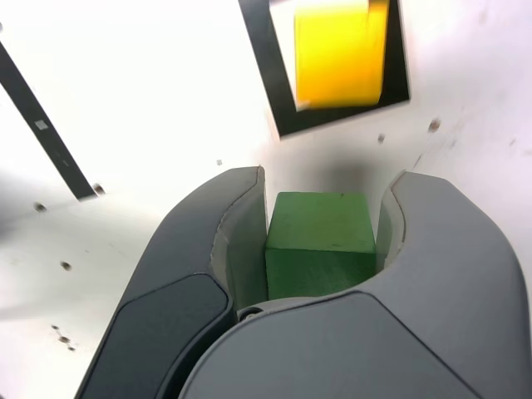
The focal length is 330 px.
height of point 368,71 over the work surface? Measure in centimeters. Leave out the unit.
8.2
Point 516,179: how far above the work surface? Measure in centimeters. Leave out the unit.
0.0
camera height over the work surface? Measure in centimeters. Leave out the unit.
24.2
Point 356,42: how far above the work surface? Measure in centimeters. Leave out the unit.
8.3
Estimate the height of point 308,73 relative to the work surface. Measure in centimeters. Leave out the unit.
8.2
